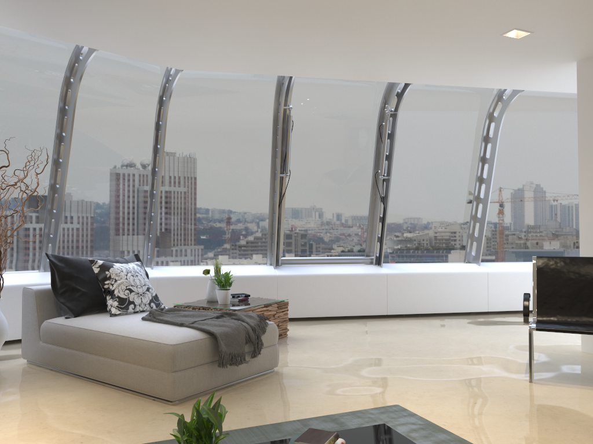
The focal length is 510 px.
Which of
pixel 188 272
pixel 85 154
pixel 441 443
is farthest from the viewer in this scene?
pixel 188 272

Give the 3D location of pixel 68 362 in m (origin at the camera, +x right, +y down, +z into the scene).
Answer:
(-1.86, 1.15, 4.18)

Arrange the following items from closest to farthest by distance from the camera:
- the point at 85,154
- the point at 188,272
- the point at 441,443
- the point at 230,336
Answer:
the point at 441,443
the point at 230,336
the point at 85,154
the point at 188,272

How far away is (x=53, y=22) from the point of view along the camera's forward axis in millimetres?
4218

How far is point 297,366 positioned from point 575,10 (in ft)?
12.0

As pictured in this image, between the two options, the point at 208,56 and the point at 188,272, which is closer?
the point at 208,56

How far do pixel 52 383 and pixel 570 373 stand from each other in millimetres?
4173

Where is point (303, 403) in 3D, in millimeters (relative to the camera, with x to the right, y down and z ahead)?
(49, 1241, 3512)

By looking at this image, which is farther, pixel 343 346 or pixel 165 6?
pixel 343 346

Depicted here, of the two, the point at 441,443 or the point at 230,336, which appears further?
the point at 230,336

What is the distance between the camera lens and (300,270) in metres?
7.02

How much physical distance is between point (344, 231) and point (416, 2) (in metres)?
3.99

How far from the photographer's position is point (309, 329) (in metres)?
6.27

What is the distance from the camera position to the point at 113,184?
252 inches

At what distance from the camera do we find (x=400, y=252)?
7.68 metres

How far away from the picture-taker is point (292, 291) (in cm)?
686

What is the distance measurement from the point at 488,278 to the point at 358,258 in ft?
6.24

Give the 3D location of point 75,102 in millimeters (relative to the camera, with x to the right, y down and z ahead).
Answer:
(-2388, -1293, 5551)

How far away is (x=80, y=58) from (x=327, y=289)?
4089mm

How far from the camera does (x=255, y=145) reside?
687 cm

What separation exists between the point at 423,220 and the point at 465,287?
1127mm

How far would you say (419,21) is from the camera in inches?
165

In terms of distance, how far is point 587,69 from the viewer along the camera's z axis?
5068 mm
